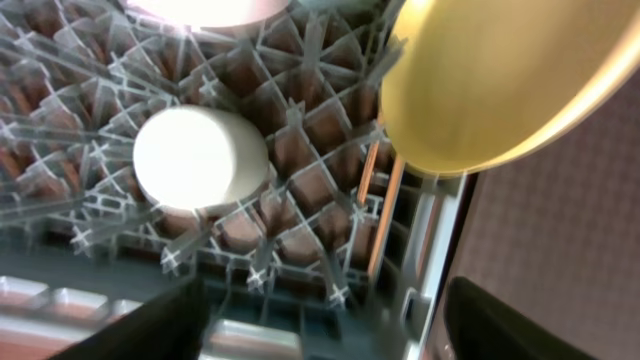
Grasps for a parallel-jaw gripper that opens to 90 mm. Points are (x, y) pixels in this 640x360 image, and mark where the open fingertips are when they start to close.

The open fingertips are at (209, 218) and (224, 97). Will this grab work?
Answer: Yes

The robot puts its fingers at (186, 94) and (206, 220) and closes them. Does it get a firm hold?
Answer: Yes

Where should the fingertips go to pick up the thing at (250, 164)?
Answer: [[206, 94], [208, 219]]

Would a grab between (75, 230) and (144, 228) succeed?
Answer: Yes

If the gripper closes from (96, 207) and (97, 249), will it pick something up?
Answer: Yes

